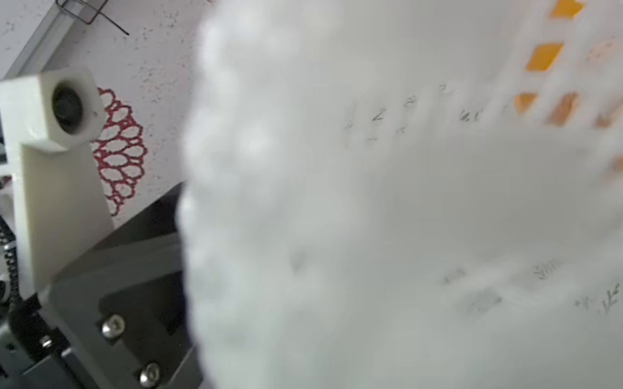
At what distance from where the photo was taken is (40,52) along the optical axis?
65.2cm

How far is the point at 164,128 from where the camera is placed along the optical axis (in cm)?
76.6

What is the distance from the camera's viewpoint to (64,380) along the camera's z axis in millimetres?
179

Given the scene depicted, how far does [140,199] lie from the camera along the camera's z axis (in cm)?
77.3

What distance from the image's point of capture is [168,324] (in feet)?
0.648

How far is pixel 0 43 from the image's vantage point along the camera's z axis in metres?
0.649

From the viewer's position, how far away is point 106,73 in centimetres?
71.3

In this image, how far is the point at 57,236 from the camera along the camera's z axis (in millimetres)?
208

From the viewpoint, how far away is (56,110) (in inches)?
7.91
